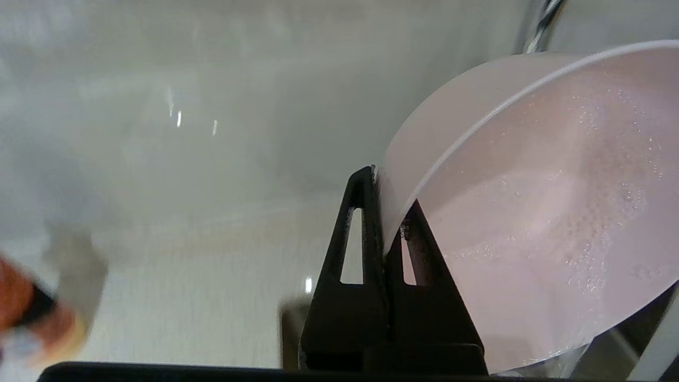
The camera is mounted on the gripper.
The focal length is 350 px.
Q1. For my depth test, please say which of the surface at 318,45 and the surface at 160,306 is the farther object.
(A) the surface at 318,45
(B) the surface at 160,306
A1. B

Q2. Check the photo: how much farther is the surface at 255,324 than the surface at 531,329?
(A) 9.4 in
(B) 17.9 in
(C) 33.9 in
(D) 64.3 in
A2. A

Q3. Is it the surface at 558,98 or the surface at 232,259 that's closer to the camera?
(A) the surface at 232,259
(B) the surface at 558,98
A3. B

